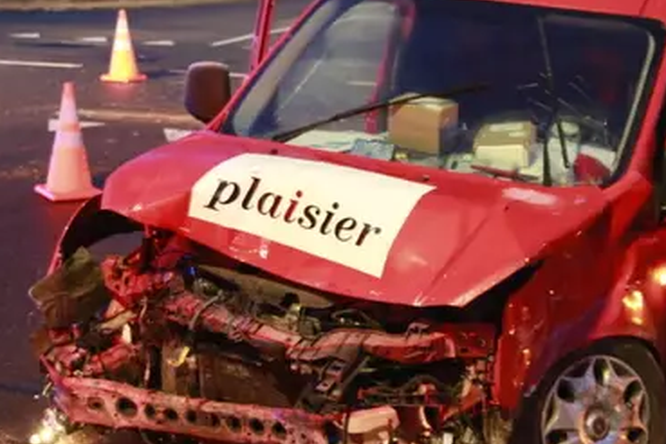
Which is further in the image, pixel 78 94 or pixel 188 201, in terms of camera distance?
pixel 78 94

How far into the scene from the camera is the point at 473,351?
414cm

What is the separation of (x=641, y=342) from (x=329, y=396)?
47.2 inches

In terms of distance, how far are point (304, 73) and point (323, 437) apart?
1.93 m

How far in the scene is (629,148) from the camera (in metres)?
4.67

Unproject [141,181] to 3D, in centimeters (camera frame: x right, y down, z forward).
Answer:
(-69, -15, 472)

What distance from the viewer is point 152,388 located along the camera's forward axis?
4.63 metres

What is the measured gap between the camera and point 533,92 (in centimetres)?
494

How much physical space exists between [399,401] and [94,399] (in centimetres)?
108

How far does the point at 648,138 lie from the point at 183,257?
1.76 metres

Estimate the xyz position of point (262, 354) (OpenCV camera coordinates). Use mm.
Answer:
(-232, 441, 4300)

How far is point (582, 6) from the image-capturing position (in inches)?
199

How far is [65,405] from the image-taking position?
4.54 m

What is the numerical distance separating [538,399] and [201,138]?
1752 mm

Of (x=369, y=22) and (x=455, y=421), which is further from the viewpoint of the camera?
(x=369, y=22)

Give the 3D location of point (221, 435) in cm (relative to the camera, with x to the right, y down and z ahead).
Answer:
(-37, 71, 429)

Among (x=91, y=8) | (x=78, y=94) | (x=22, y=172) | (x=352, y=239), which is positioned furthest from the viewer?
(x=91, y=8)

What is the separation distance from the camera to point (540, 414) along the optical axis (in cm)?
432

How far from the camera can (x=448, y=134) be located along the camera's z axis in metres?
4.93

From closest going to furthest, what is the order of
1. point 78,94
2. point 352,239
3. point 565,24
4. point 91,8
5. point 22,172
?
point 352,239 → point 565,24 → point 22,172 → point 78,94 → point 91,8

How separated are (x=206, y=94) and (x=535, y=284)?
2.25m

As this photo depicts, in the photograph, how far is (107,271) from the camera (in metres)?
4.81
